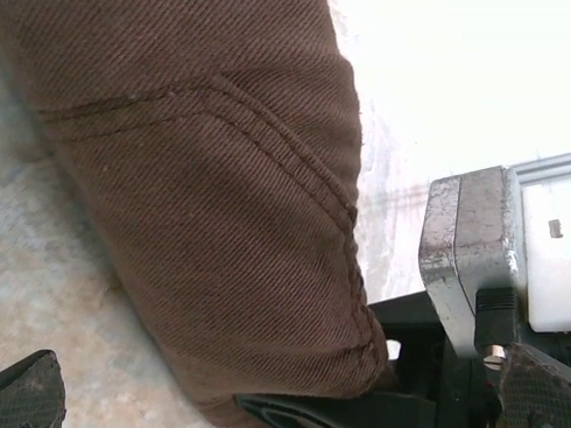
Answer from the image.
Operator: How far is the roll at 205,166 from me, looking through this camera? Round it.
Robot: 5 in.
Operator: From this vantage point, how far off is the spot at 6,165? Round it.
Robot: 6 in.
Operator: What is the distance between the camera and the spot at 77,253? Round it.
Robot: 7 in.
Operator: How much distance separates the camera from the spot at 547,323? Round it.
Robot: 4 in.
